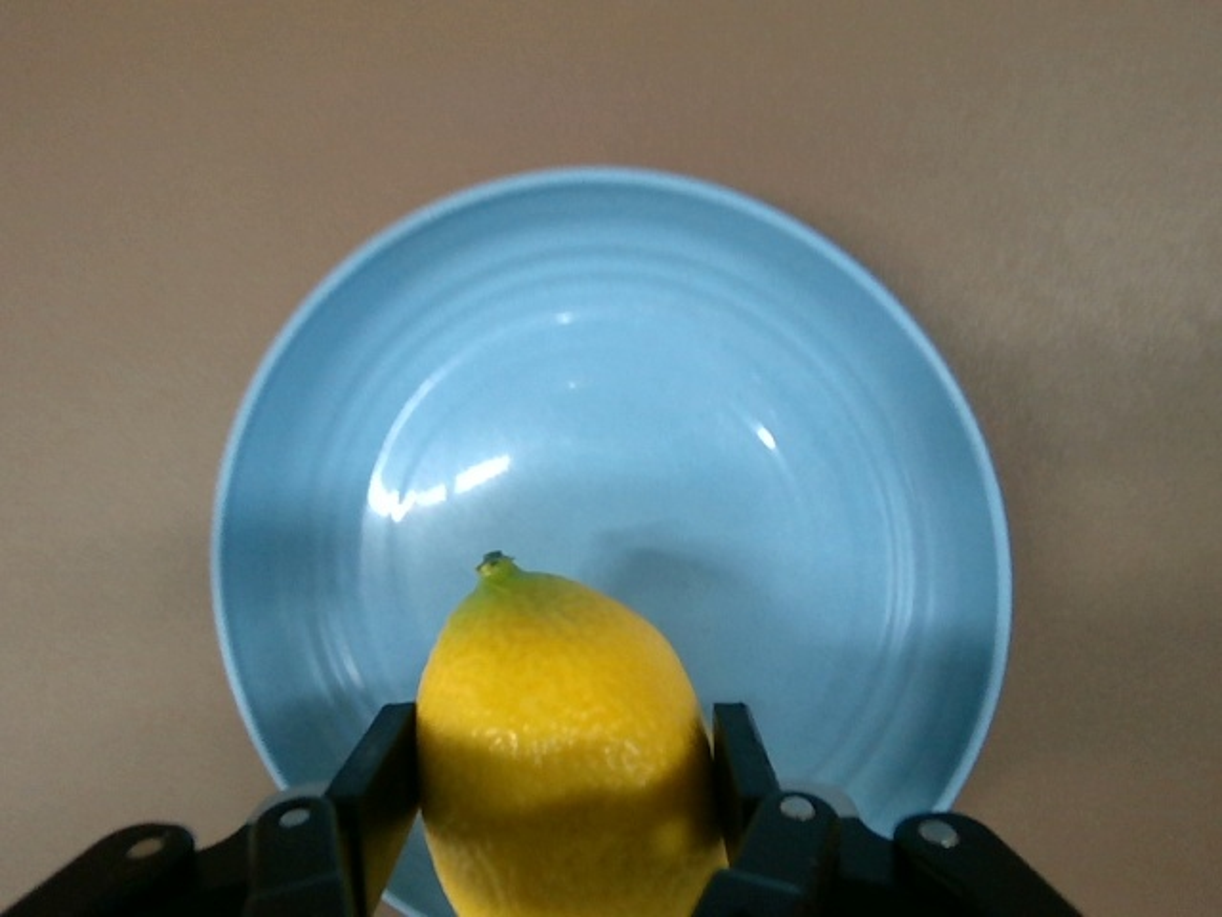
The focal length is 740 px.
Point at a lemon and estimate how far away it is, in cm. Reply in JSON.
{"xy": [564, 738], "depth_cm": 12.9}
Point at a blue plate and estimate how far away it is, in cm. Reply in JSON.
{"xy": [631, 383], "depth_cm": 19.2}
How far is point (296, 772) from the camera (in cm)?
20.3
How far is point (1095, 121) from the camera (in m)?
0.174
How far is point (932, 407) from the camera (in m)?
0.164
